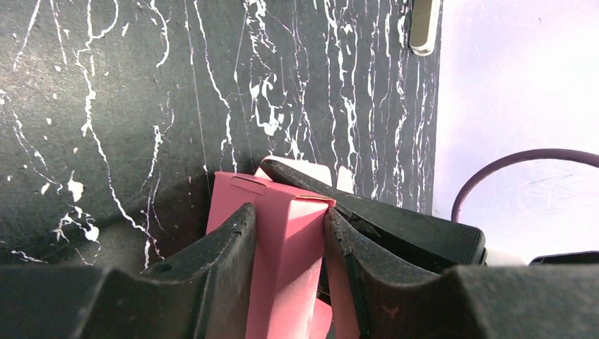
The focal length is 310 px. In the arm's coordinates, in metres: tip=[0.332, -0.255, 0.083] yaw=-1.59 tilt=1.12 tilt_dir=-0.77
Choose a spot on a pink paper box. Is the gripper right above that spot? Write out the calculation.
Pink paper box: at (292, 207)
Going straight down, the gripper lands at: (222, 195)
Gap right in the image ≈ -0.015 m (as if seen from straight overhead; perspective puts the point's pixel right of the landing spot)
Gap up in the image ≈ 0.006 m (as if seen from straight overhead; perspective puts the point's pixel below the landing spot)
Image right, in the arm's axes = (cos(yaw), sin(yaw)) = (cos(-1.59), sin(-1.59)) = (-0.019, -1.000)
Image up, in the arm's axes = (-sin(yaw), cos(yaw)) = (1.000, -0.019)
Move = gap right · image right + gap up · image up = -0.015 · (-0.019, -1.000) + 0.006 · (1.000, -0.019) = (0.006, 0.015) m
New position = tip + move = (0.332, -0.255) + (0.006, 0.015) = (0.338, -0.240) m
Length of the move = √(0.006² + 0.015²) = 0.016 m
Lined up (within 0.02 m)? 0.016 < 0.02, so yes
